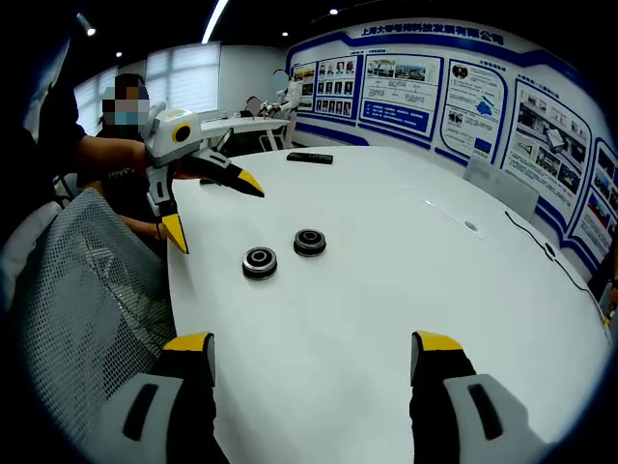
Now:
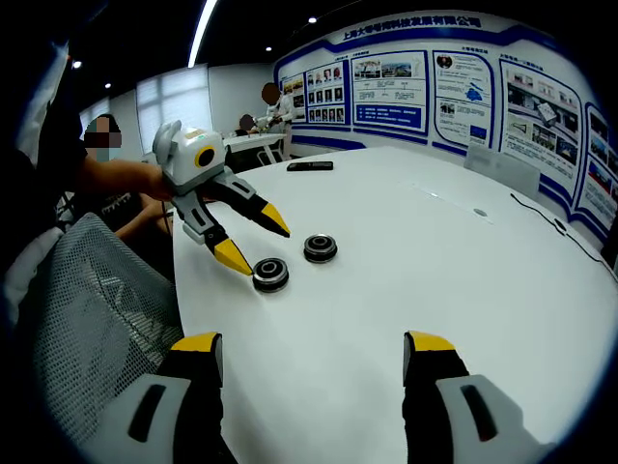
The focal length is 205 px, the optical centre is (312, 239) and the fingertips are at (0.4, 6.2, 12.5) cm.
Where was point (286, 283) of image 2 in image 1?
[273, 273]
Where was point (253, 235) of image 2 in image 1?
[246, 221]
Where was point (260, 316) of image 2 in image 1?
[246, 305]
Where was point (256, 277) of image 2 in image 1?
[245, 265]
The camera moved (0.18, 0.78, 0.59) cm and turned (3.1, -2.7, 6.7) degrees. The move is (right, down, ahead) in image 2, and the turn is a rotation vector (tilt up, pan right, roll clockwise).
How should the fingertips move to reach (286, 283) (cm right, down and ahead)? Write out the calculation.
In image 1: (273, 273)
Lens distortion: small
Corrected for the turn = (273, 273) rotated by (-3.1, 2.7, -6.7) degrees = (287, 288)
Parallax in y = 288 − 283 = 5 px, too small to triangulate
Estimated depth ≈ 23.4 cm
Right of the camera ≈ -3.1 cm
Down from the camera ≈ 5.2 cm
Offset = (right, down, depth) − fingertips = (-3.1, 5.2, 23.4) − (0.4, 6.2, 12.5) = (-3.5, -1.0, 10.9) cm
Is that point where the fingertips would close? no
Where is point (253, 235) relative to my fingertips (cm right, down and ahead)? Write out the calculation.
In image 1: (246, 221)
Lens distortion: small
Corrected for the turn = (246, 221) rotated by (-3.1, 2.7, -6.7) degrees = (256, 239)
Parallax in y = 239 − 235 = 4 px, too small to triangulate
Estimated depth ≈ 32.9 cm
Right of the camera ≈ -9.8 cm
Down from the camera ≈ -0.7 cm
Offset = (right, down, depth) − fingertips = (-9.8, -0.7, 32.9) − (0.4, 6.2, 12.5) = (-10.2, -6.9, 20.4) cm
Is that point where the fingertips would close? no
